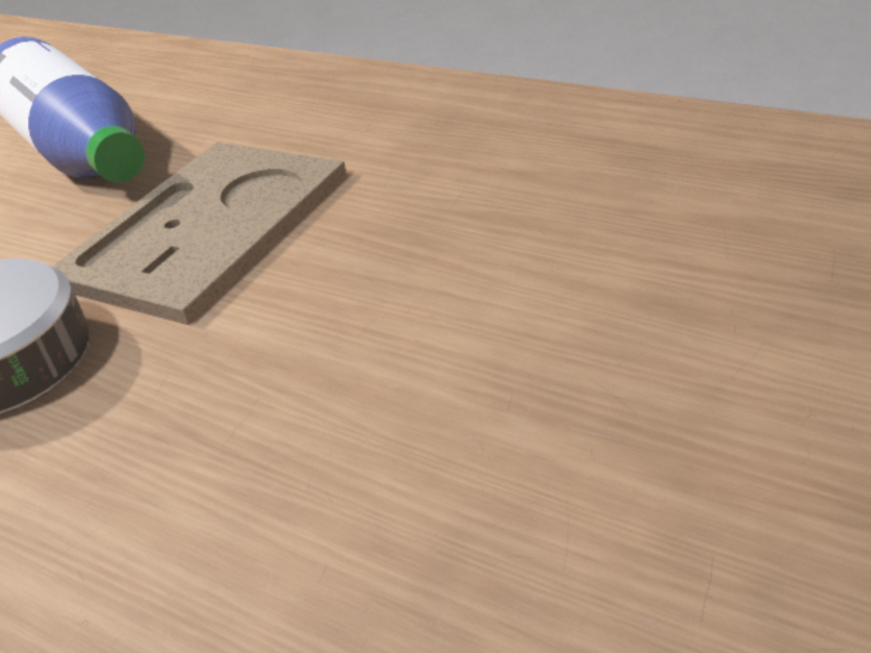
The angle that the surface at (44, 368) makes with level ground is 90 degrees.
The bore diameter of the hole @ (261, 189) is 2 in.
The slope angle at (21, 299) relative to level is 0 degrees.
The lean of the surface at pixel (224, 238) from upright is 90 degrees.
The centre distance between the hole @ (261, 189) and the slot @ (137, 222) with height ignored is 3 in.
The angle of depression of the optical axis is 38 degrees.
